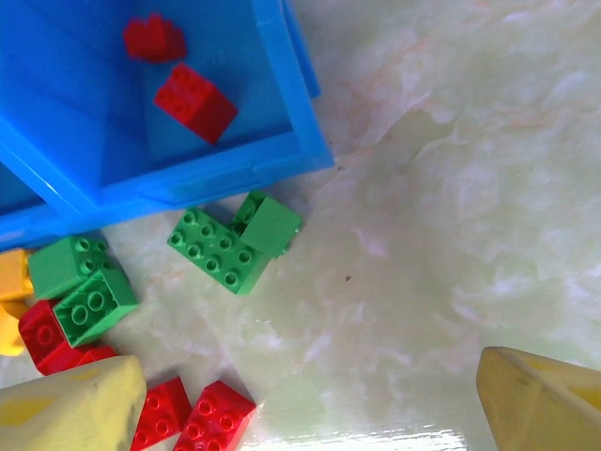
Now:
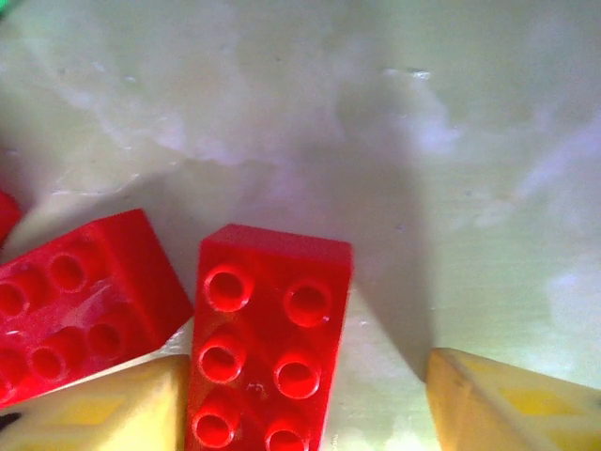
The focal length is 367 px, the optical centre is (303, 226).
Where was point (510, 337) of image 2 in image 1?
[312, 420]
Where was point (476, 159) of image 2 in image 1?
[288, 349]
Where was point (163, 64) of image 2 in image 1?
[185, 321]
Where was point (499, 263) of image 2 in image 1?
[302, 388]
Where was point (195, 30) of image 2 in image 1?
[196, 310]
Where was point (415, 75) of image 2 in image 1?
[264, 322]
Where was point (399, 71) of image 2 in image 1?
[259, 321]
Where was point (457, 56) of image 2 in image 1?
[277, 315]
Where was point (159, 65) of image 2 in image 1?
[184, 321]
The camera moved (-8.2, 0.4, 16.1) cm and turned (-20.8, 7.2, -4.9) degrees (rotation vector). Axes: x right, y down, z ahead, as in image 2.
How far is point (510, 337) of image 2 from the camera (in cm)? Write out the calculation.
Match in image 1: (312, 420)
Lens distortion: small
Corrected for the turn = (312, 420) rotated by (20.8, -7.2, 4.9) degrees = (257, 270)
Parallax in x = 257 − 510 = -253 px
Pixels from centre = 257 − 303 = -46 px
Depth = (focal length × move right − pixels from centre × move ahead) ÷ parallax = (367 × (-8.2) − (-46) × 16.1) ÷ (-253) = (-3009.4 − (-740.6)) ÷ (-253) = -2268.8 ÷ (-253) = 9.0 cm
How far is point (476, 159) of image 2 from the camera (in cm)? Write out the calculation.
Match in image 1: (288, 349)
Lens distortion: small
Corrected for the turn = (288, 349) rotated by (20.8, -7.2, 4.9) degrees = (238, 209)
Parallax in x = 238 − 476 = -238 px
Pixels from centre = 238 − 303 = -65 px
Depth = (focal length × move right − pixels from centre × move ahead) ÷ parallax = (367 × (-8.2) − (-65) × 16.1) ÷ (-238) = (-3009.4 − (-1046.5)) ÷ (-238) = -1962.9 ÷ (-238) = 8.2 cm
